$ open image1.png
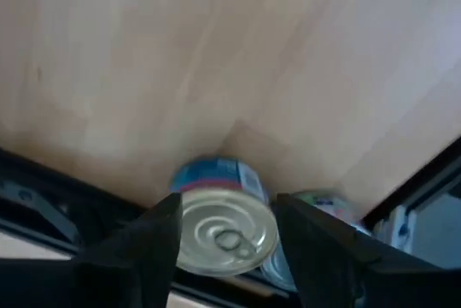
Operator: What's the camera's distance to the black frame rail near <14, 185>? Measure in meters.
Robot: 0.22 metres
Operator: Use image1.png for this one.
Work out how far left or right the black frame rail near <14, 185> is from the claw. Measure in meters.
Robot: left 0.15 metres
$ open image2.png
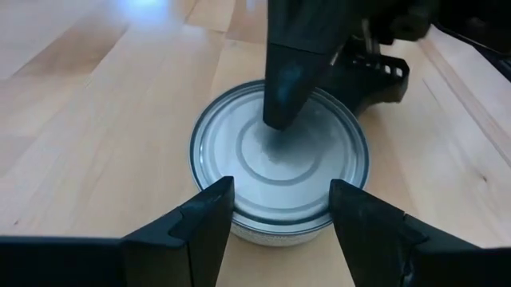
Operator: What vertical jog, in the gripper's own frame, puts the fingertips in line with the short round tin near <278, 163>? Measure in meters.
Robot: up 0.01 metres
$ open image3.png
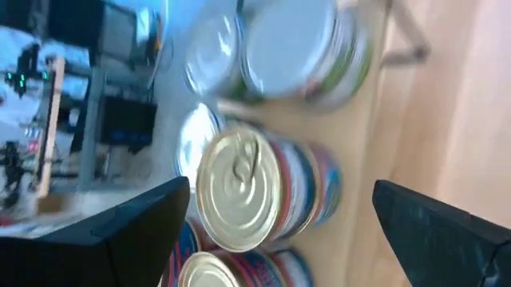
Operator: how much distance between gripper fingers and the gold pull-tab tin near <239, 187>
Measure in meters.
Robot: 0.07 metres
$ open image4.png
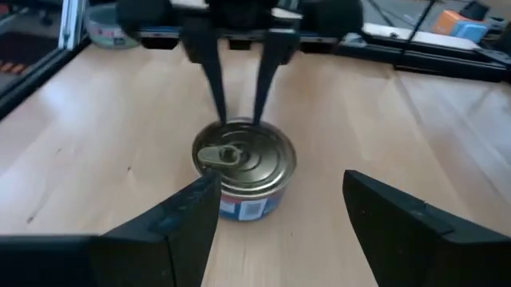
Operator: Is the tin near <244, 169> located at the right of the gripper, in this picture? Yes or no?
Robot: no
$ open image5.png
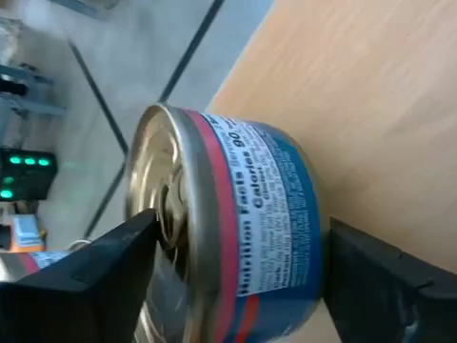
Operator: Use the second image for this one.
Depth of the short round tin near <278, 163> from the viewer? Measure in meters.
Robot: 0.11 metres
